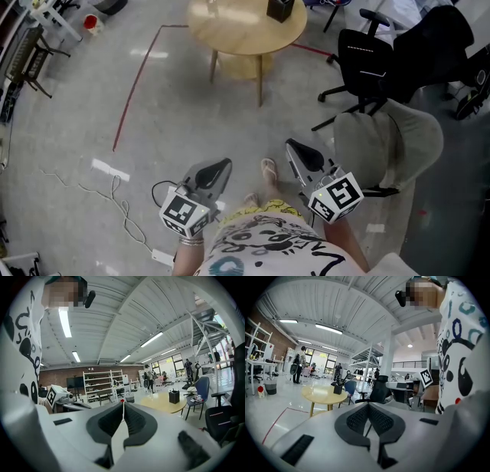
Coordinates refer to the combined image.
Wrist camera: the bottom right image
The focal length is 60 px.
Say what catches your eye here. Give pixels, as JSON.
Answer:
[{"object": "cup", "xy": [313, 384]}]

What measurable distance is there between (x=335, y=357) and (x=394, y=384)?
20.693 feet

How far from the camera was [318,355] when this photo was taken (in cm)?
459.5

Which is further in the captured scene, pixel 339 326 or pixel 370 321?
pixel 339 326

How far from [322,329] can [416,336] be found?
715.7 cm

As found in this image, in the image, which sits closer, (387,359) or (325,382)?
(387,359)

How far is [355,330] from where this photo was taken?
89.91 inches

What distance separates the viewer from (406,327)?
1.30 metres

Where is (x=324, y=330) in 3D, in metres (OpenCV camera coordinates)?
(-2.416, -2.420, 2.335)

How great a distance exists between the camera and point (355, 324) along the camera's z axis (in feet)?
6.21

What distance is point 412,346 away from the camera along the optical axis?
5673mm

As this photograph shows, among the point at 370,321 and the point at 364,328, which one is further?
the point at 364,328

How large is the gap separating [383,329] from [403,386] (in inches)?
102.61

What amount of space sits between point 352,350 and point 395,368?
20.463 ft

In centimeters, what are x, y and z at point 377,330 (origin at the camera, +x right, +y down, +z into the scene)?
(42.7, -183.5, 210.6)

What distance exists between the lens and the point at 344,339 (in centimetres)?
315.3

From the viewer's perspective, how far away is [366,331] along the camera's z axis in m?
2.25

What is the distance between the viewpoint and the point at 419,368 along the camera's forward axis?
17.477 feet
